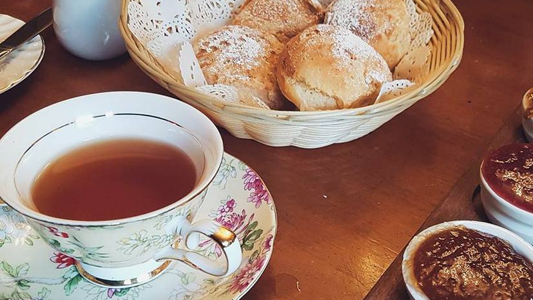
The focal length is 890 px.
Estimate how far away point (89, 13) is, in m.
0.641
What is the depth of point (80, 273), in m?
0.499
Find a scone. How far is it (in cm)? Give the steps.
Pixel: (330, 70)
Opposite edges: (277, 65), (390, 74)
Size in pixels = √((390 − 277)² + (74 − 65)²) = 113 px
True size ≈ 7.6 cm
Distance from the camera = focal length × true size ÷ size in pixels = 890 × 7.6 ÷ 113 = 59.9 cm
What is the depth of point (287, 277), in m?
0.516
